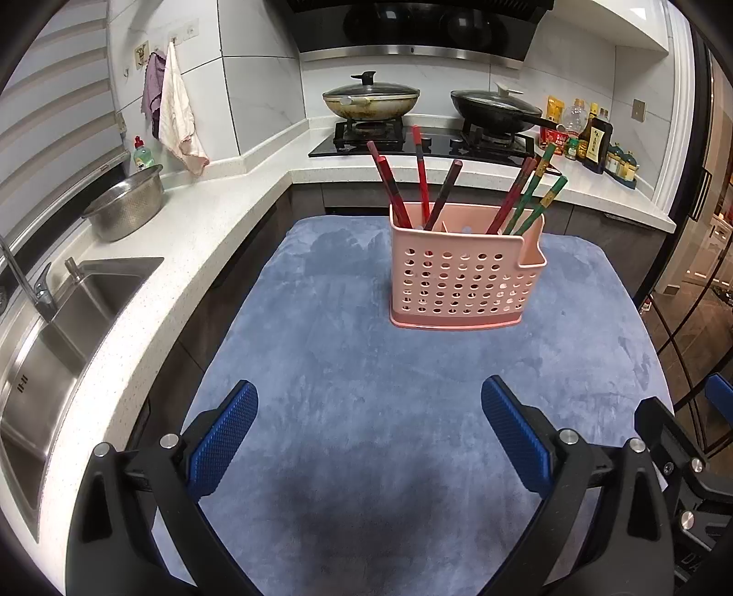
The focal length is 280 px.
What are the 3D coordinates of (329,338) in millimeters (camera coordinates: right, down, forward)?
(-49, 52, 355)

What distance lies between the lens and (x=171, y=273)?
14.75 inches

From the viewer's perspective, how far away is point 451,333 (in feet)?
1.144

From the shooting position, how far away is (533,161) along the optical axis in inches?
9.61

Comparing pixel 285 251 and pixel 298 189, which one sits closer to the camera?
pixel 285 251

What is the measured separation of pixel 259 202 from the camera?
0.535 metres

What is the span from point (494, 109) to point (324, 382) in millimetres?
844

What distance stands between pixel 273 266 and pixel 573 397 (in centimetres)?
49.5

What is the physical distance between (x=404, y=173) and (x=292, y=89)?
2.264 ft

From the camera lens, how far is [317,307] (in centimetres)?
39.3

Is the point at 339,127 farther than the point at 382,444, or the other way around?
the point at 339,127

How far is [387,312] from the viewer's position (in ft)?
1.248

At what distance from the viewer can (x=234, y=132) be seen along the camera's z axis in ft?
1.952

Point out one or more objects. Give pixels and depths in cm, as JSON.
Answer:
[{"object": "blue mat", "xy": [367, 413], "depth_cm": 28.3}]

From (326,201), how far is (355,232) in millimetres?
265

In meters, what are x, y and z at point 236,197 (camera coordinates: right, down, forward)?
(-0.295, -0.226, 0.559)

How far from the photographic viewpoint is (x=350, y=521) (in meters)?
0.202
